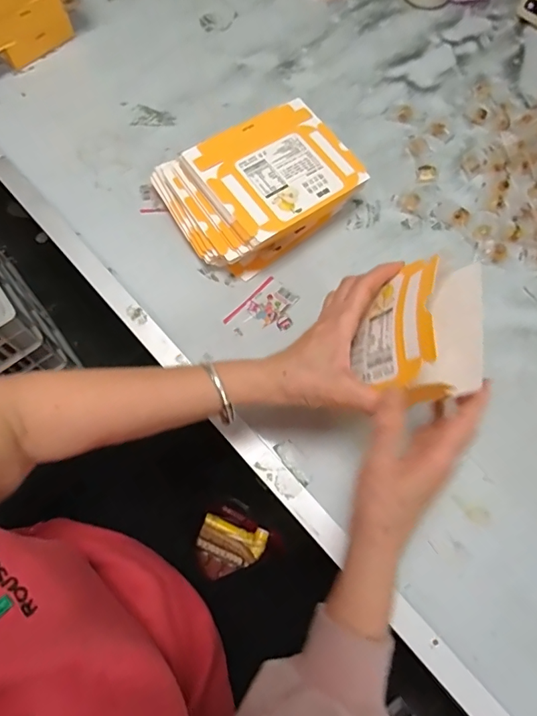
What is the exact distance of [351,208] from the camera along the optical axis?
55.7cm

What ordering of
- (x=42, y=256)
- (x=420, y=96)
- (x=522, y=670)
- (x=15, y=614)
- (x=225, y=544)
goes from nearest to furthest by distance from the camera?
(x=15, y=614) < (x=522, y=670) < (x=225, y=544) < (x=420, y=96) < (x=42, y=256)

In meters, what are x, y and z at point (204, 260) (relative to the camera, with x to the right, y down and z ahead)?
(-0.072, -0.110, 0.500)

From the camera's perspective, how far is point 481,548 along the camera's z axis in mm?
437

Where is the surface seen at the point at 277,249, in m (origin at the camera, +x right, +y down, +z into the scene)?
(0.010, -0.129, 0.530)

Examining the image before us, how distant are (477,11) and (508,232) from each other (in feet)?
1.41

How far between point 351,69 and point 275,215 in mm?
332

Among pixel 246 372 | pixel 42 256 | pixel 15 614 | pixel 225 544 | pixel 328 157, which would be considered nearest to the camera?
pixel 15 614

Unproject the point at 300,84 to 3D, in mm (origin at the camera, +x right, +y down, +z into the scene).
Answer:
(45, -392, 628)

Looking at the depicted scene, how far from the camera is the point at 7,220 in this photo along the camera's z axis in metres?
1.20

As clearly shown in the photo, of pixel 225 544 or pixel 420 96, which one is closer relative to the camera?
pixel 225 544

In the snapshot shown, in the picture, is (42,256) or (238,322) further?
(42,256)

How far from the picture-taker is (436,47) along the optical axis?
0.66 m

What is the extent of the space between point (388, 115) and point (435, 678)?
632 mm

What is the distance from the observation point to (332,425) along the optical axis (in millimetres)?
469

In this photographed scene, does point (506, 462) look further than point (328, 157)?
No

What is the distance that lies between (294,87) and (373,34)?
0.17 metres

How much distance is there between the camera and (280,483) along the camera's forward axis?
43.9 cm

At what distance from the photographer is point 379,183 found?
57.2 cm

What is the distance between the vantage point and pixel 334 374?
0.36 m

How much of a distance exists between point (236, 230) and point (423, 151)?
0.30 meters

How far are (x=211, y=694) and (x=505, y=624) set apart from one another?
0.26 m

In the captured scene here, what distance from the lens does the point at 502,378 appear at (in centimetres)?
48.2
